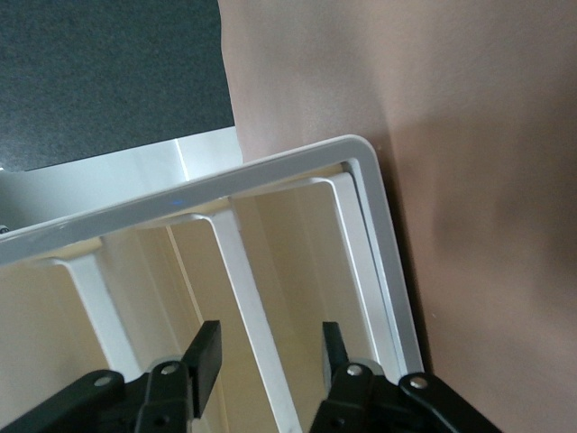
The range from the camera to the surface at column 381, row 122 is 19cm.
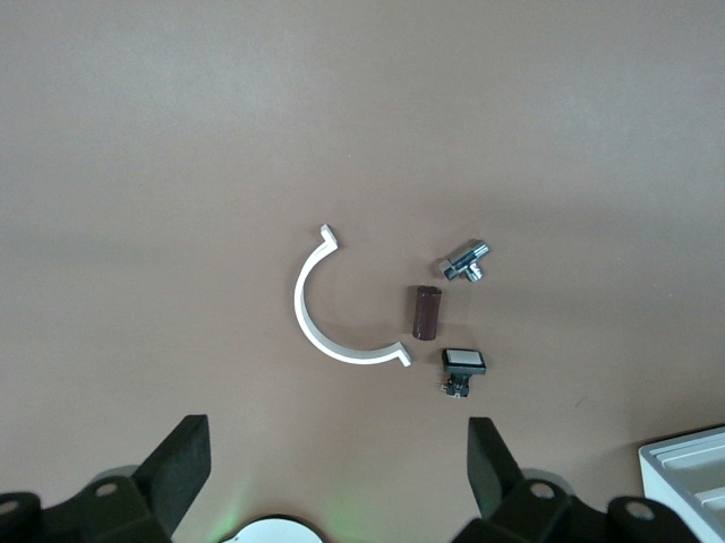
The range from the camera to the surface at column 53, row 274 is 53cm.
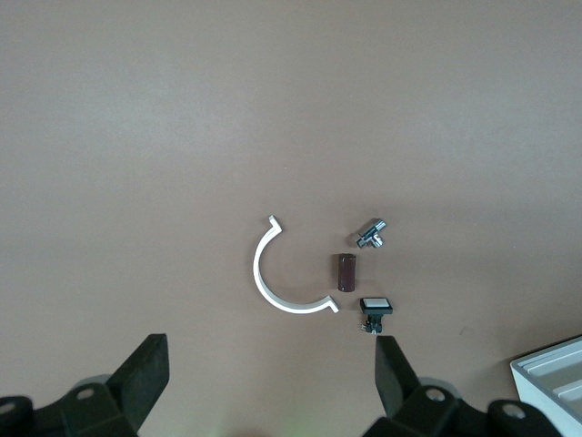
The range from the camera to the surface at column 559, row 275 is 64cm.
